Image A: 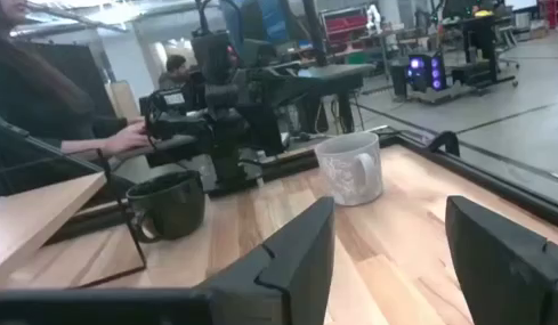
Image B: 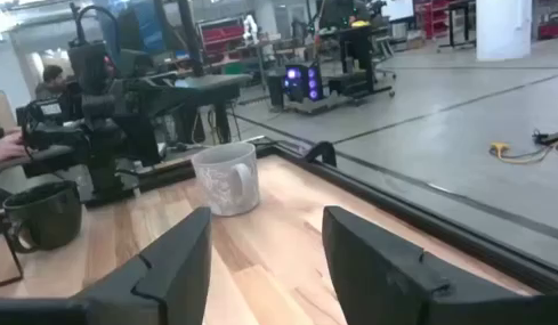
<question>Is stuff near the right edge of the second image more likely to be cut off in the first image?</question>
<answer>yes</answer>
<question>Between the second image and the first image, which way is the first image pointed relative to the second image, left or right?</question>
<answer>left</answer>
